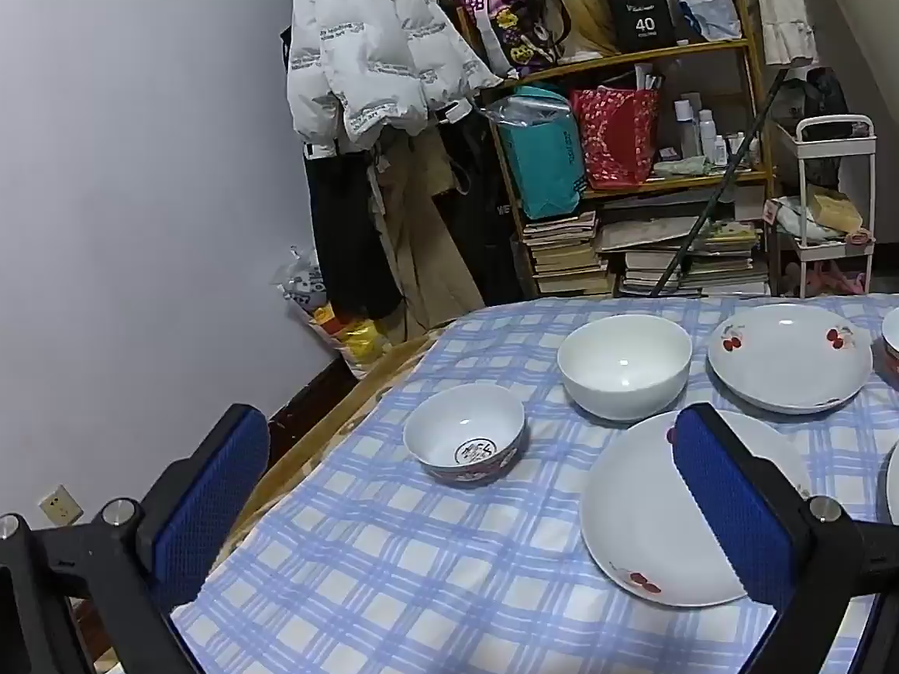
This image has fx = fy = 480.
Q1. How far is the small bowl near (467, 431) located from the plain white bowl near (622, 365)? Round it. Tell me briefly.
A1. About 18 cm, straight-line.

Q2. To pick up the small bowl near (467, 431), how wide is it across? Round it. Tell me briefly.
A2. About 12 cm, judging by the image.

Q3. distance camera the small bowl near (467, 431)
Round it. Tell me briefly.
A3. It's about 47 cm away.

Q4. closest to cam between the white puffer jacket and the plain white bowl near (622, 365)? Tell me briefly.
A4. The plain white bowl is closer.

